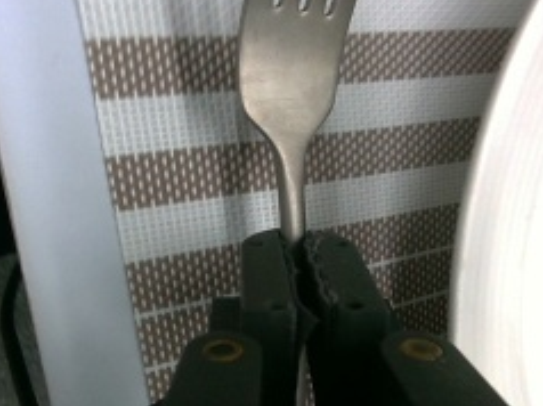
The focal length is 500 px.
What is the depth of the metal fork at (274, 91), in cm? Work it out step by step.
True size ≈ 1.7 cm
Edge pixels: (238, 83), (331, 105)
Size in the image = sqrt((331 - 238)^2 + (105 - 83)^2) = 96 px
Distance from the camera = focal length * true size / size in the image = 500 * 1.7 / 96 = 8.9 cm
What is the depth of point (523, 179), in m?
0.101
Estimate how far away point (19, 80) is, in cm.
9.3
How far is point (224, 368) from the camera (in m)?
0.067
